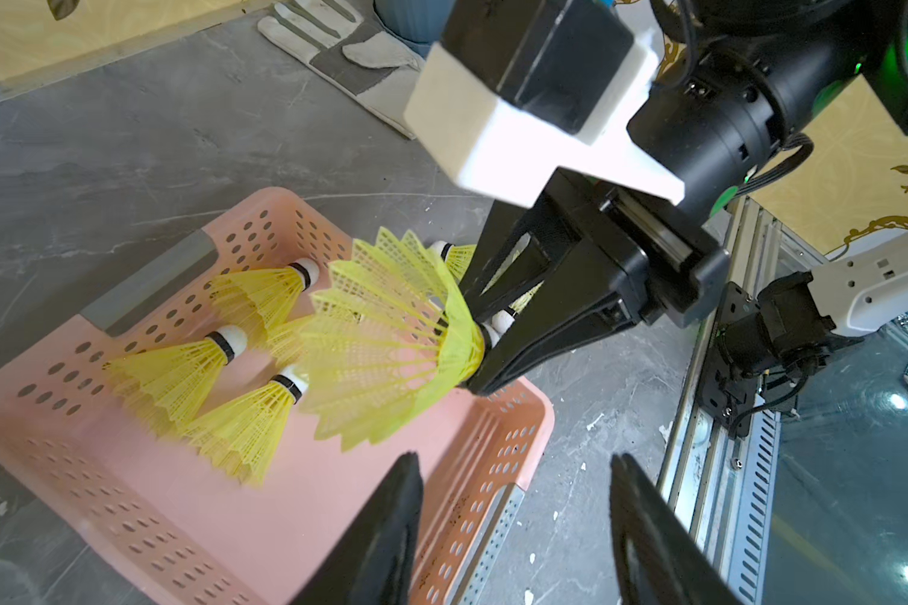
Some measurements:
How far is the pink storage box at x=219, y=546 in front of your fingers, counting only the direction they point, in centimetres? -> 9.9 centimetres
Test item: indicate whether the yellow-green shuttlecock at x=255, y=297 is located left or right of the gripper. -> left
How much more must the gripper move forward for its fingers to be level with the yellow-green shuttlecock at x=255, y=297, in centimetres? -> 19.8 centimetres
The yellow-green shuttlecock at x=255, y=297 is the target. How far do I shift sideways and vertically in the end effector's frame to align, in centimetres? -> left 19.5 centimetres, down 8.4 centimetres
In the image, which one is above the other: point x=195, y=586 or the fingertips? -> the fingertips
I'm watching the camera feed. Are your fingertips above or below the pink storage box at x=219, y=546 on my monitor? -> above
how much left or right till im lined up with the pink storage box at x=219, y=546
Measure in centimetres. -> left 20.1 centimetres
